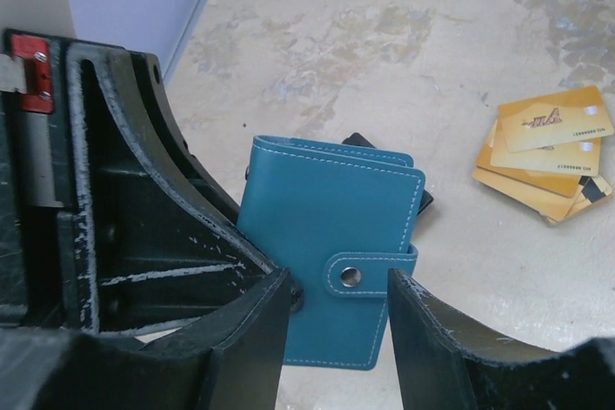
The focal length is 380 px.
Horizontal side of the orange-gold card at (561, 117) where the fingertips appear: left
Which way the card holder at (333, 193) moves to reach the orange-gold card, left or right in the image: right.
In distance from the camera, the card holder at (333, 193) compared with the orange-gold card is closer.
The answer for where the orange-gold card is vertically in the image relative to the card holder at (333, 193) is up.
